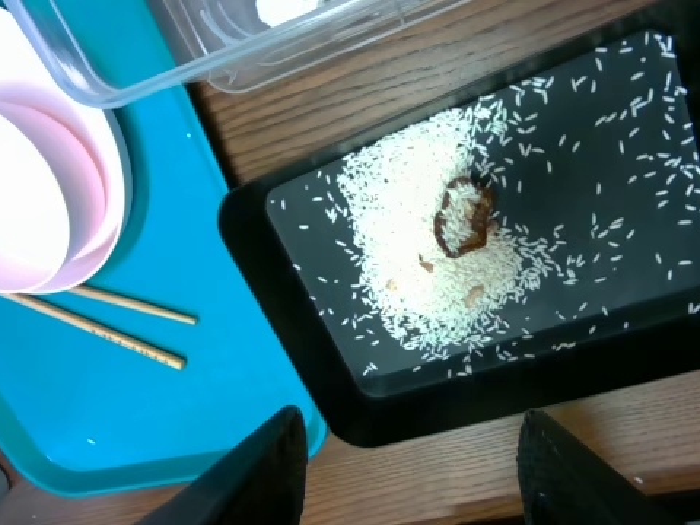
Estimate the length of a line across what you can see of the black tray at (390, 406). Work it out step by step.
True size ~ 19.0 cm
Edge pixels: (459, 91), (591, 393)
Size in pixels = sqrt((591 - 459)**2 + (393 - 91)**2) = 330 px
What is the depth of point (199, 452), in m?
0.39
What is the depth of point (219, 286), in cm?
33.1
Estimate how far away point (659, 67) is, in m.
0.24
